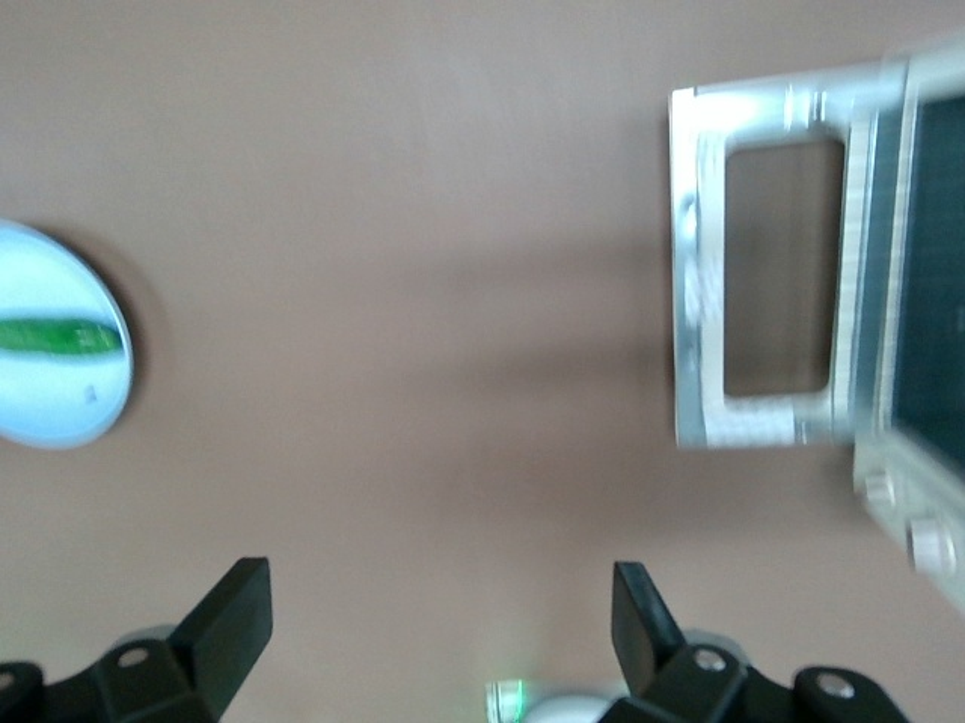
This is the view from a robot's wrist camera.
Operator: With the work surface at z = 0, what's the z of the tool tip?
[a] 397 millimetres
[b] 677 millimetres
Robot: [a] 397 millimetres
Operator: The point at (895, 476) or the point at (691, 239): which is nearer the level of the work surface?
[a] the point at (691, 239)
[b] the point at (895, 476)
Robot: [a] the point at (691, 239)
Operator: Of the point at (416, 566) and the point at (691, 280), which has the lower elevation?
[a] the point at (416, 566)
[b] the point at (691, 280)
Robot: [a] the point at (416, 566)
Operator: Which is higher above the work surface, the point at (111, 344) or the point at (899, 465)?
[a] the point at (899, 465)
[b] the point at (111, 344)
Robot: [a] the point at (899, 465)
